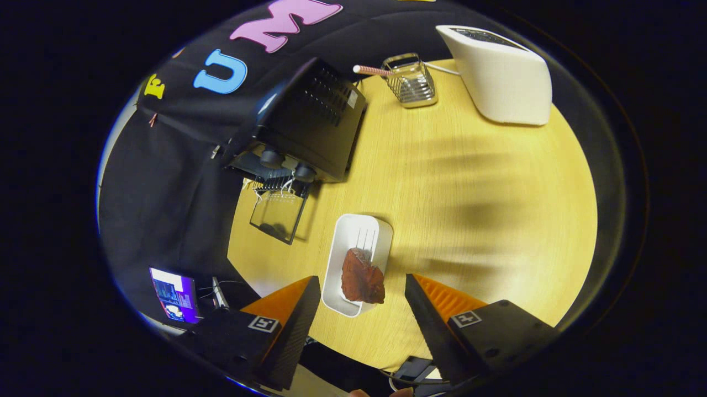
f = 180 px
The depth of the black toaster oven @ (309, 118) is 24.4 cm.
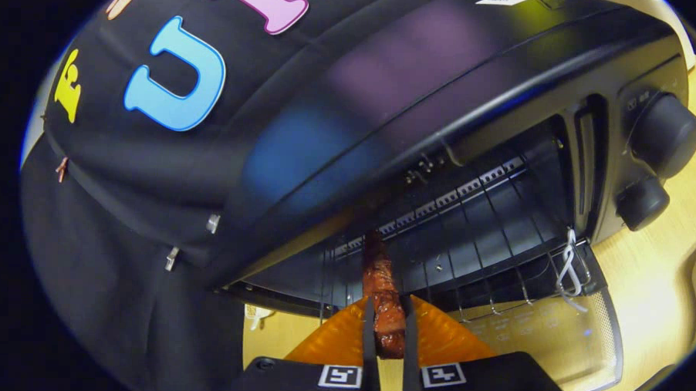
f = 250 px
The depth of the point at (581, 249) is 12.7 cm.
